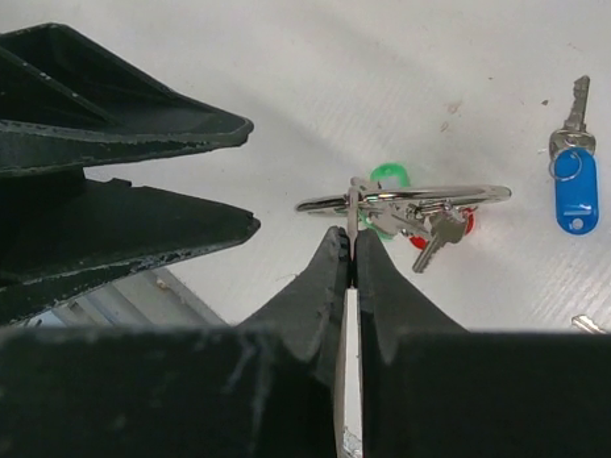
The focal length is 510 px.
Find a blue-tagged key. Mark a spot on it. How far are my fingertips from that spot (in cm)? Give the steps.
Where the fingertips would meet: pixel (353, 241), depth ≈ 14.9 cm
Blue-tagged key: pixel (572, 142), depth ≈ 29.2 cm
Forward = object depth - fingertip depth = 29.2 - 14.9 = 14.3 cm
Right of the fingertips ≈ 12.4 cm
Down from the fingertips ≈ -3.9 cm
Distance = sqrt(forward^2 + right^2 + down^2) = sqrt(14.3^2 + 12.4^2 + (-3.9)^2) = 19.3 cm
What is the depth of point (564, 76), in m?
0.30
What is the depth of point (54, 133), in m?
0.13
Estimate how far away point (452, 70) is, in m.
0.32
